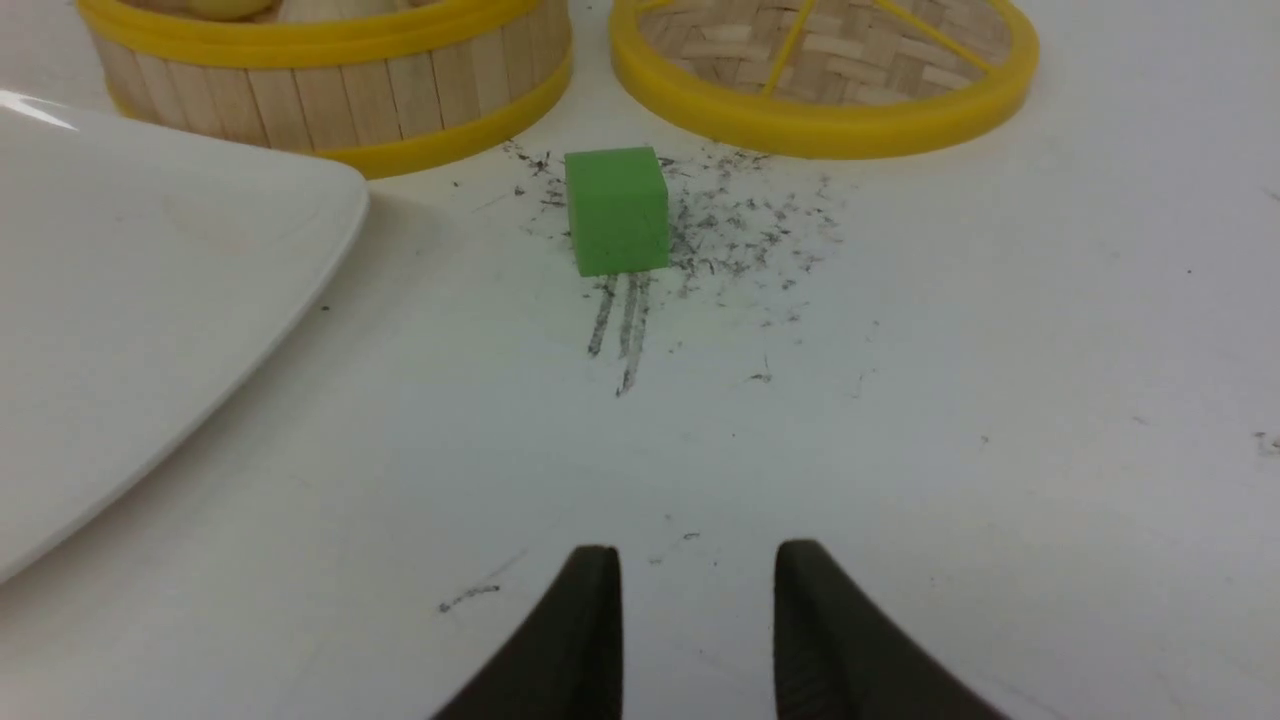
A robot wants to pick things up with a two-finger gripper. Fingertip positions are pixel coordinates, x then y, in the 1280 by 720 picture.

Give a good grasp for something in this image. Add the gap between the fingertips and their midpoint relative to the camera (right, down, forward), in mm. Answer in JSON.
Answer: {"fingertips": [[542, 235], [689, 228]], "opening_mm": 57, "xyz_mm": [-17, -56, 351]}

